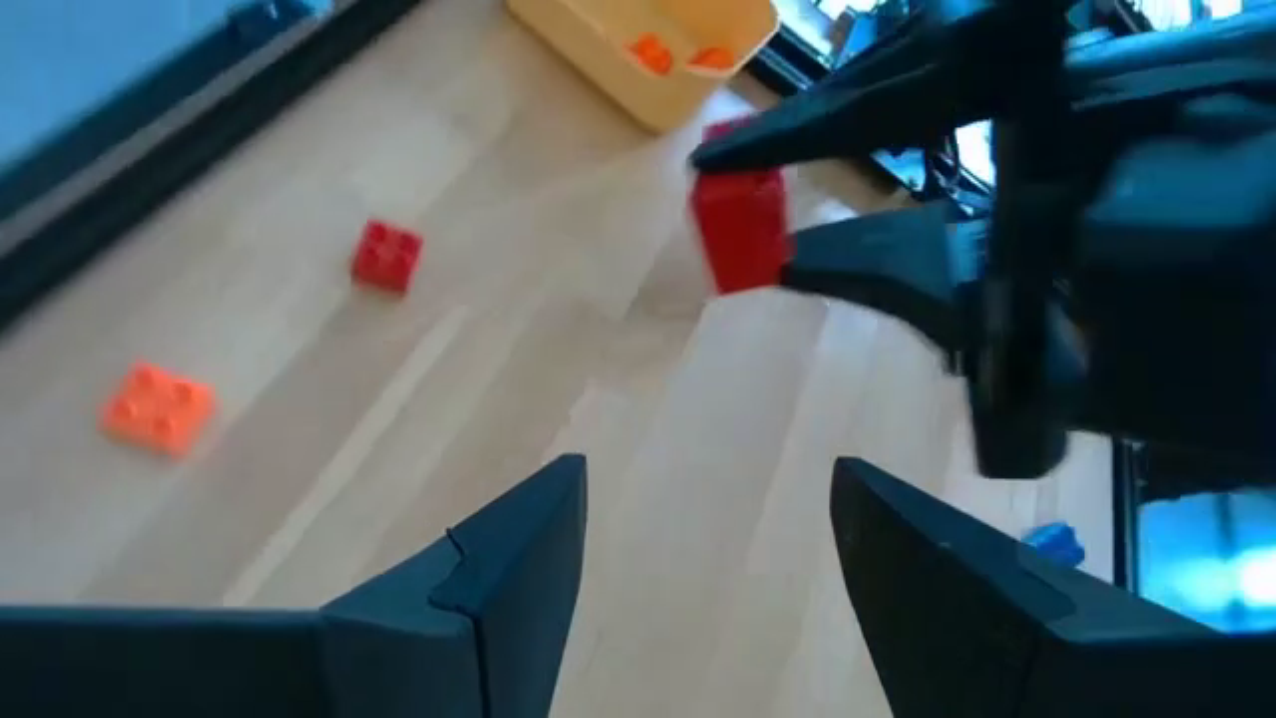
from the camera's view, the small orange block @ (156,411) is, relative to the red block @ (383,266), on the left.
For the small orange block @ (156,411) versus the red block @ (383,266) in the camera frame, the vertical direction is down.
